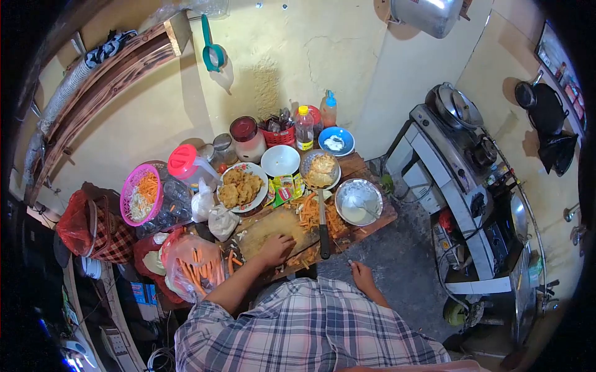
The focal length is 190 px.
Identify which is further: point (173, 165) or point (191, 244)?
point (191, 244)

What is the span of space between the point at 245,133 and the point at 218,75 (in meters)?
0.24

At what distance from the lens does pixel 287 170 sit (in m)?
0.83

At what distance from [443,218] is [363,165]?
1.25 m

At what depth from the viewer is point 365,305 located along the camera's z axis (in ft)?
0.85

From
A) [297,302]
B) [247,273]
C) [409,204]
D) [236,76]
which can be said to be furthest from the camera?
[409,204]

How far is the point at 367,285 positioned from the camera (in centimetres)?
50.1

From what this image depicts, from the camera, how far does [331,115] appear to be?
2.673ft

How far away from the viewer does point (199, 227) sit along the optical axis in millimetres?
666

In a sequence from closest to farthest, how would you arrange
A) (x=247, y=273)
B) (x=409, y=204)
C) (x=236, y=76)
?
(x=247, y=273), (x=236, y=76), (x=409, y=204)

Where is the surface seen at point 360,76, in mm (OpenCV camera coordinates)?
(279, -497, 780)

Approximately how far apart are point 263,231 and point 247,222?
78mm

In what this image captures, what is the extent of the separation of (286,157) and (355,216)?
0.38 meters

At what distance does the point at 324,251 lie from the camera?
1.699 ft

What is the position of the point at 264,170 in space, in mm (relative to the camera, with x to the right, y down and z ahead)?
(-149, -45, 746)

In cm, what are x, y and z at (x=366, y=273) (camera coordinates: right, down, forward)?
(20.6, 29.4, 53.9)

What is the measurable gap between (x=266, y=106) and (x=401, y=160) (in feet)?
4.42

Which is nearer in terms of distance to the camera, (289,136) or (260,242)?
(260,242)

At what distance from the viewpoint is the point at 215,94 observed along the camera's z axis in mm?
580

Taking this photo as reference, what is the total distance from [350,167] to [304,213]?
29.7 cm

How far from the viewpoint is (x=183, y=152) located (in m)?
0.58

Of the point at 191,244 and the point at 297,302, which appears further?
the point at 191,244

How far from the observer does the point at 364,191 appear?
720 mm
